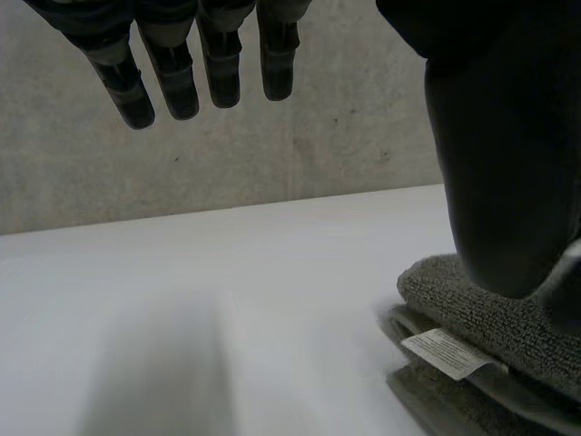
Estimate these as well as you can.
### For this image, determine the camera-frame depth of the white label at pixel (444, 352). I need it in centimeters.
Roughly 22.0 cm

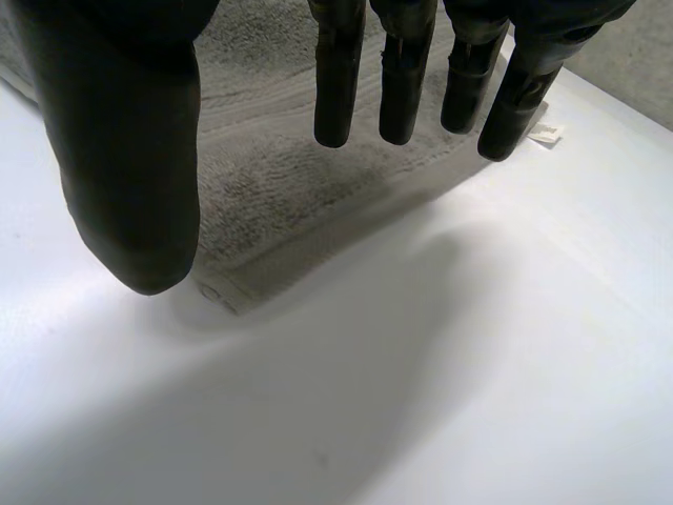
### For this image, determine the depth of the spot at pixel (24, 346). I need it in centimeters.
Roughly 21.2 cm

